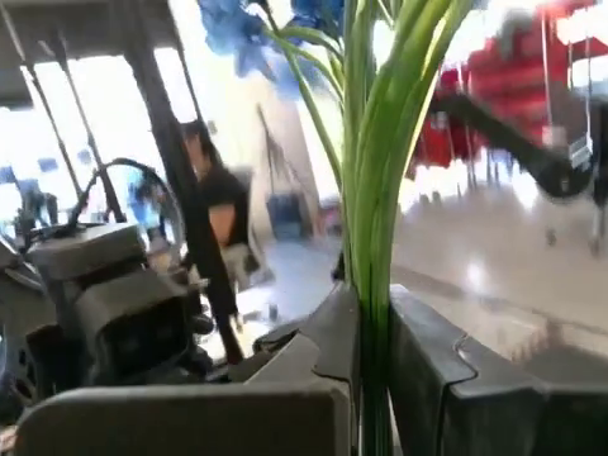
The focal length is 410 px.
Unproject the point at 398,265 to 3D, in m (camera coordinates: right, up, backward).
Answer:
(0.772, -0.305, -3.300)

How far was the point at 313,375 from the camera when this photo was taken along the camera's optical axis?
61 millimetres

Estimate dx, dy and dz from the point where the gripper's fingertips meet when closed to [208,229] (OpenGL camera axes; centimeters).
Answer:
(-15.7, 1.7, -50.6)

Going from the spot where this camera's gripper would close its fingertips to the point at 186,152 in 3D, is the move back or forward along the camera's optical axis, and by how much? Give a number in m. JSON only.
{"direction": "forward", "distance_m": 0.476}

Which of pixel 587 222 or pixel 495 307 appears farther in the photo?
pixel 587 222

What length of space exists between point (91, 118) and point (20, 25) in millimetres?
775

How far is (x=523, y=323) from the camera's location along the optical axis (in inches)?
79.57

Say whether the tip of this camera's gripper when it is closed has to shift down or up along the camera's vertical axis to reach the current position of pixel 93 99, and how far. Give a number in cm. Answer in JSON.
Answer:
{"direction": "up", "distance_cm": 99.6}

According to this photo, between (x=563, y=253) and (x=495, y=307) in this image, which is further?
(x=563, y=253)

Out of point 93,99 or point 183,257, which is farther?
point 93,99

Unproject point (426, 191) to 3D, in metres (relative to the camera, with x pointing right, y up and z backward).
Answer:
(1.430, 0.421, -4.707)

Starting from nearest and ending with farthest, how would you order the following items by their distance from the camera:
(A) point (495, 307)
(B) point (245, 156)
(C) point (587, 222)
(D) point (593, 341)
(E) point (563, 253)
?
1. (D) point (593, 341)
2. (A) point (495, 307)
3. (E) point (563, 253)
4. (C) point (587, 222)
5. (B) point (245, 156)

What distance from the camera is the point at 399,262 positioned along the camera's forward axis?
10.993ft

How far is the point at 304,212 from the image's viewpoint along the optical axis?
474.9cm

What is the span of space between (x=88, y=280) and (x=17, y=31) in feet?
12.322

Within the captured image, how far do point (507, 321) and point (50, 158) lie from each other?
3373mm

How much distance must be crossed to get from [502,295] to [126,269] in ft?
8.153

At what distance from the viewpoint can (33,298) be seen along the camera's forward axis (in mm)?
339

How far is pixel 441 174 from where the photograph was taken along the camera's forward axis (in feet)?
15.264

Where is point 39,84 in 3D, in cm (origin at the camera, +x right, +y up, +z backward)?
(-195.3, 106.6, -317.3)

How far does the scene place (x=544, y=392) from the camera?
0.034 meters

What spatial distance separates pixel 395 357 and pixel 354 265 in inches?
1.02

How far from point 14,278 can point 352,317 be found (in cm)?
36.2

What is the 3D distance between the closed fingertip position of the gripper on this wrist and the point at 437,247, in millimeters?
3506

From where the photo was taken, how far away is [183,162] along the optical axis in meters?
0.581

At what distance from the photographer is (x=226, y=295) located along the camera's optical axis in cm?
63.8

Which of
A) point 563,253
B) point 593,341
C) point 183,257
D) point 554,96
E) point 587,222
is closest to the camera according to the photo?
point 183,257
